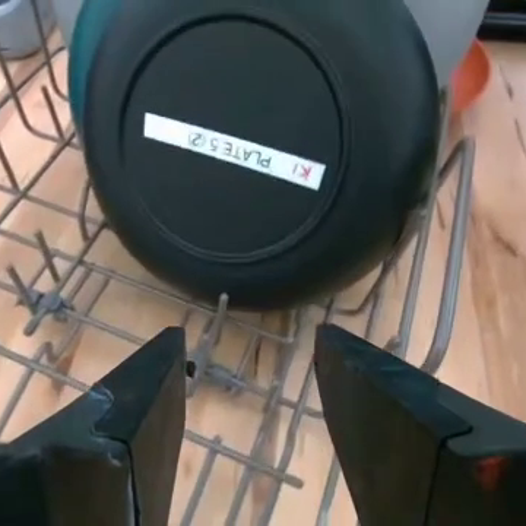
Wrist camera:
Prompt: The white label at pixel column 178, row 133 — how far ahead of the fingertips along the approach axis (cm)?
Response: Something like 15.6 cm.

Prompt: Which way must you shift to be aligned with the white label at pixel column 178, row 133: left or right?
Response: I'm going with left.

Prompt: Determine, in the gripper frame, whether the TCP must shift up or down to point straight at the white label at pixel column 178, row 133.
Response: It's up in the gripper's frame.

